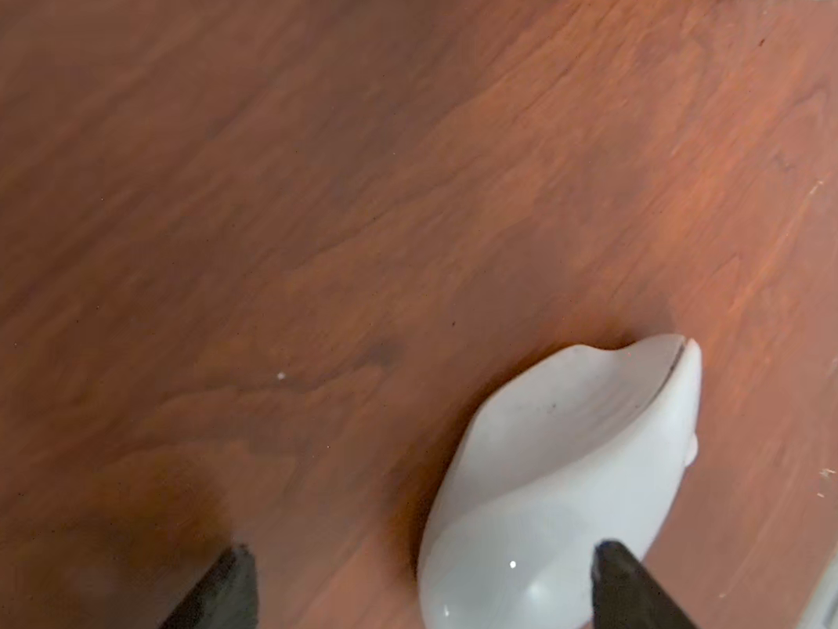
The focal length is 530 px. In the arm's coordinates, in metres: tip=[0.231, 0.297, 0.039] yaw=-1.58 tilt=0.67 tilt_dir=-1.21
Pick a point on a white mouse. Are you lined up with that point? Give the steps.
White mouse: pixel (559, 507)
Going straight down, the gripper lands at: (364, 499)
Offset right in the image ≈ 0.037 m
Offset up in the image ≈ -0.004 m
Image right, in the arm's axes = (cos(yaw), sin(yaw)) = (cos(-1.58), sin(-1.58)) = (-0.009, -1.000)
Image up, in the arm's axes = (-sin(yaw), cos(yaw)) = (1.000, -0.009)
Move = offset right × image right + offset up × image up = 0.037 × (-0.009, -1.000) + (-0.004) × (1.000, -0.009) = (-0.004, -0.037) m
New position = tip + move = (0.231, 0.297) + (-0.004, -0.037) = (0.227, 0.260) m
Length of the move = √((-0.004)² + (-0.037)²) = 0.037 m
Lined up (within 0.02 m)? 0.037 ≥ 0.02, so no
